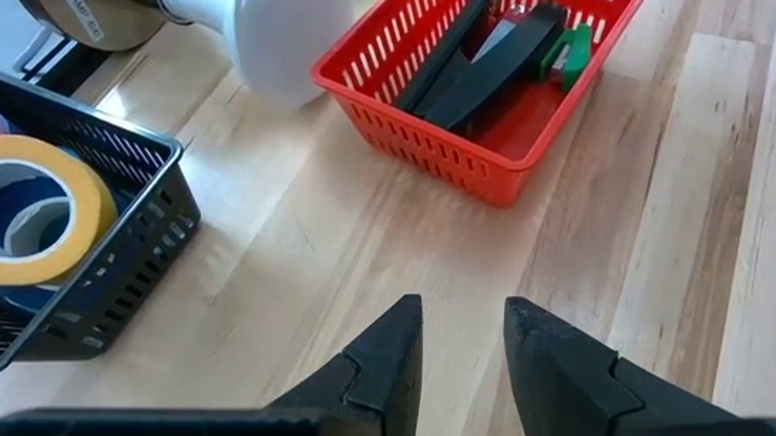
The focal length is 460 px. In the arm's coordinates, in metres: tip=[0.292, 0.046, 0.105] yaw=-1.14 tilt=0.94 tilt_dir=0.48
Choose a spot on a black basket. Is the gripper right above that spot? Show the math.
Black basket: at (120, 270)
Going straight down, the gripper lands at: (463, 421)
Error right in the picture ≈ -0.151 m
Error up in the picture ≈ 0.059 m
Picture right, in the arm's axes = (cos(yaw), sin(yaw)) = (cos(-1.14), sin(-1.14)) = (0.418, -0.909)
Picture up, in the arm's axes = (-sin(yaw), cos(yaw)) = (0.909, 0.418)
Move = error right × picture right + error up × picture up = -0.151 × (0.418, -0.909) + 0.059 × (0.909, 0.418) = (-0.009, 0.162) m
New position = tip + move = (0.292, 0.046) + (-0.009, 0.162) = (0.283, 0.208) m
Distance to move = √((-0.009)² + 0.162²) = 0.162 m
Lined up (within 0.02 m)? 0.162 ≥ 0.02, so no
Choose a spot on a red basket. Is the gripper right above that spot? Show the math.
Red basket: at (433, 134)
Going straight down, the gripper lands at: (463, 421)
Error right in the picture ≈ -0.008 m
Error up in the picture ≈ 0.110 m
Picture right, in the arm's axes = (cos(yaw), sin(yaw)) = (cos(-1.14), sin(-1.14)) = (0.418, -0.909)
Picture up, in the arm's axes = (-sin(yaw), cos(yaw)) = (0.909, 0.418)
Move = error right × picture right + error up × picture up = -0.008 × (0.418, -0.909) + 0.110 × (0.909, 0.418) = (0.097, 0.053) m
New position = tip + move = (0.292, 0.046) + (0.097, 0.053) = (0.389, 0.099) m
Distance to move = √(0.097² + 0.053²) = 0.111 m
Lined up (within 0.02 m)? 0.111 ≥ 0.02, so no
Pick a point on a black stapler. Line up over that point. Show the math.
Black stapler: at (497, 49)
Going straight down, the gripper lands at: (463, 421)
Error right in the picture ≈ 0.029 m
Error up in the picture ≈ 0.190 m
Picture right, in the arm's axes = (cos(yaw), sin(yaw)) = (cos(-1.14), sin(-1.14)) = (0.418, -0.909)
Picture up, in the arm's axes = (-sin(yaw), cos(yaw)) = (0.909, 0.418)
Move = error right × picture right + error up × picture up = 0.029 × (0.418, -0.909) + 0.190 × (0.909, 0.418) = (0.185, 0.053) m
New position = tip + move = (0.292, 0.046) + (0.185, 0.053) = (0.477, 0.099) m
Distance to move = √(0.185² + 0.053²) = 0.192 m
Lined up already (within 0.02 m)? 0.192 ≥ 0.02, so no
